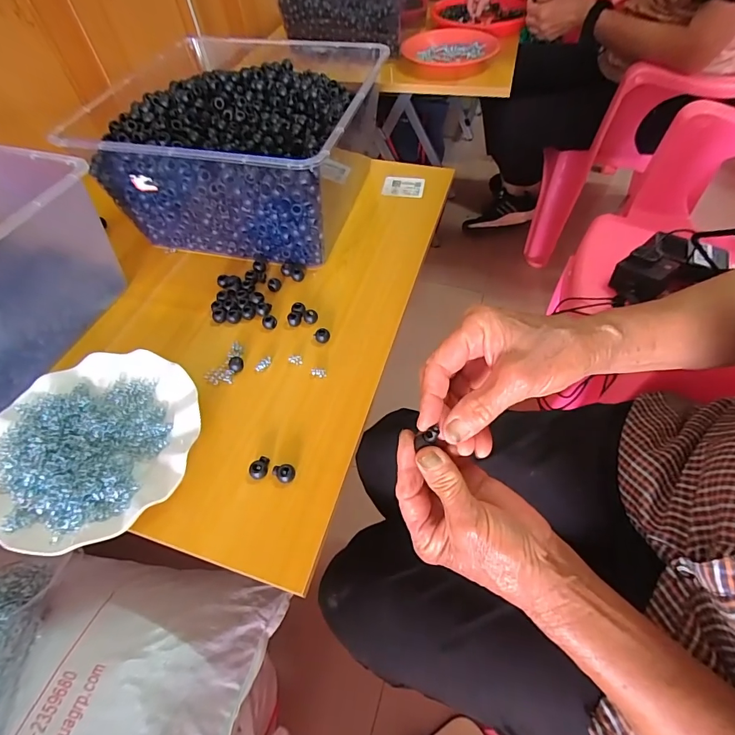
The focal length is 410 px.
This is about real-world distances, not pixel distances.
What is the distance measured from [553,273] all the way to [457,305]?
28.2cm

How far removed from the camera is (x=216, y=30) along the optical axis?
877mm

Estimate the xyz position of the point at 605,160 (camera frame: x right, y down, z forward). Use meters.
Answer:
(0.563, -0.490, 0.960)

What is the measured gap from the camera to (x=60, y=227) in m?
0.43

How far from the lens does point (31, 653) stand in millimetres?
344

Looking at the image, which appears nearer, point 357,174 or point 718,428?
point 718,428

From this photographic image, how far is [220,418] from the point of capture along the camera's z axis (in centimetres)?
38.6

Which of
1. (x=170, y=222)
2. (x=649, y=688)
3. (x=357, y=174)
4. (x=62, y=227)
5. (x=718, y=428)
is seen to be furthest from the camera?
(x=357, y=174)

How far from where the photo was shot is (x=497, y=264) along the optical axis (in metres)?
1.20

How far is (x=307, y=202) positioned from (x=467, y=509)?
1.067 ft

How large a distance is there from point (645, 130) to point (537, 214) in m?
0.28

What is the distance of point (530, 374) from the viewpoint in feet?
0.82

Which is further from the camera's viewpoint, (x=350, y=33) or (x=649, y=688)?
(x=350, y=33)

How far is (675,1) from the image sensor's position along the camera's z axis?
0.75 m

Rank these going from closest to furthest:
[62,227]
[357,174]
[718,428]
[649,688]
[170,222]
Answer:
1. [649,688]
2. [718,428]
3. [62,227]
4. [170,222]
5. [357,174]

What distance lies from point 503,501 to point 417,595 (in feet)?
0.42

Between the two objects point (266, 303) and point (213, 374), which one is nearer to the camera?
point (213, 374)

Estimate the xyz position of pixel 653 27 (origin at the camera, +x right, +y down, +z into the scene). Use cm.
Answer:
(52.6, -62.6, 74.9)

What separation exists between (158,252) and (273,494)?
374mm

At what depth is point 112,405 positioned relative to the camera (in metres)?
0.39

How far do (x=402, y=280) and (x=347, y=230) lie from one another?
0.371ft

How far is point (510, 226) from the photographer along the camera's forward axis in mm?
1222

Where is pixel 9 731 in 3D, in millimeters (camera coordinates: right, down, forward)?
(-271, 276, 308)
